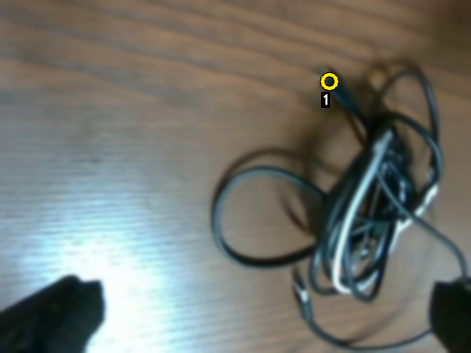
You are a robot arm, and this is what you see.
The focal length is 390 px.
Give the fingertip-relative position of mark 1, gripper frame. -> 0.038 m right; 0.010 m up; 0.169 m forward
